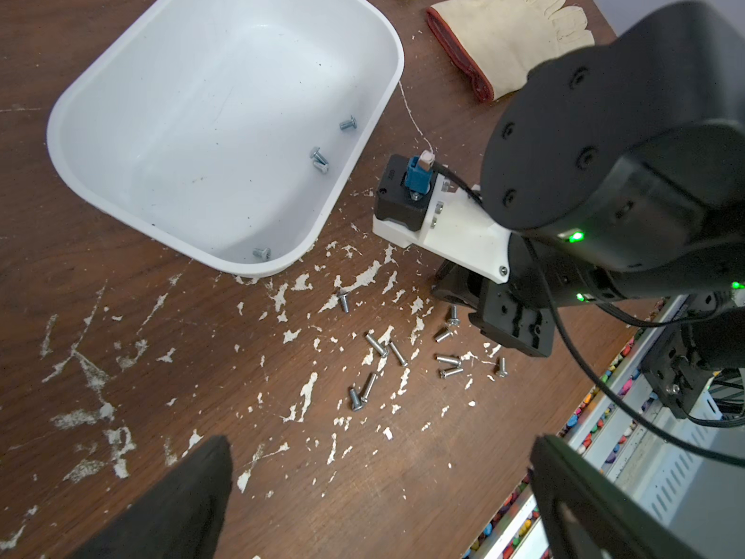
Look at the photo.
Relative to the gripper, how far over to the left or right is the loose screws at pixel (376, 346) (meters)? Left by 0.001 metres.
gripper pushed 0.55 metres where it points... still short of the storage box at pixel (376, 55)? True or false? False.
Along the gripper's pointing direction, how far is the fingertip plane from the loose screws at pixel (376, 346) (meters)? 0.148 metres.
